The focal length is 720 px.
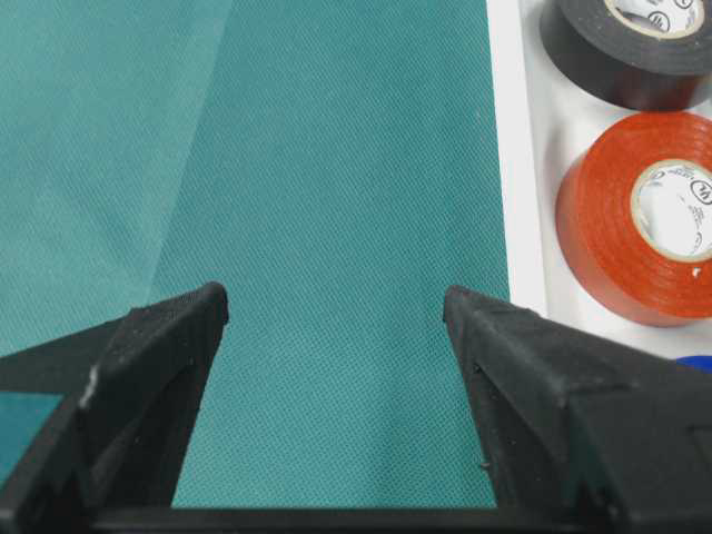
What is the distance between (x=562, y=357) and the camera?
104mm

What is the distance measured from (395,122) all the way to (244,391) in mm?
111

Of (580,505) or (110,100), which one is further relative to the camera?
(110,100)

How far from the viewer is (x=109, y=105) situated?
256 millimetres

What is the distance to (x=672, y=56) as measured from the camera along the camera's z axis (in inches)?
9.48

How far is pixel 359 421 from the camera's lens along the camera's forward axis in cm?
23.7

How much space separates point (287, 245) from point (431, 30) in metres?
0.102

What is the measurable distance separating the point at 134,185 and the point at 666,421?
0.207m

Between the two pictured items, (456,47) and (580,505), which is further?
(456,47)

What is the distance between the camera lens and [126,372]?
101mm

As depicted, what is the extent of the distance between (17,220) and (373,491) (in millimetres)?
148

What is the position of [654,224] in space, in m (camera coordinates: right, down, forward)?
(0.110, -0.020, 0.262)

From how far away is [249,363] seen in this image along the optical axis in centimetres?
23.8

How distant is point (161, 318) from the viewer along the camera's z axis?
12.3 centimetres

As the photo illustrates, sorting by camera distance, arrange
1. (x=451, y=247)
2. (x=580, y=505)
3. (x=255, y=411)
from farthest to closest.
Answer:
(x=451, y=247) → (x=255, y=411) → (x=580, y=505)

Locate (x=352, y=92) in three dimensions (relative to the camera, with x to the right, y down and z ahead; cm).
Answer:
(0.0, -6.8, 26.7)

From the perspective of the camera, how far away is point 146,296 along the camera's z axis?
0.240m

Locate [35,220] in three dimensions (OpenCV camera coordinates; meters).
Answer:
(-0.106, -0.019, 0.243)

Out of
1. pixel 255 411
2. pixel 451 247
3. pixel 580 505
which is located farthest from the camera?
pixel 451 247

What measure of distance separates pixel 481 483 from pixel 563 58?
5.88 inches

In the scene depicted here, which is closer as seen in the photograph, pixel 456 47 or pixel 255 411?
pixel 255 411

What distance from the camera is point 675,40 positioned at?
244 mm

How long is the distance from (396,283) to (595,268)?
67 mm
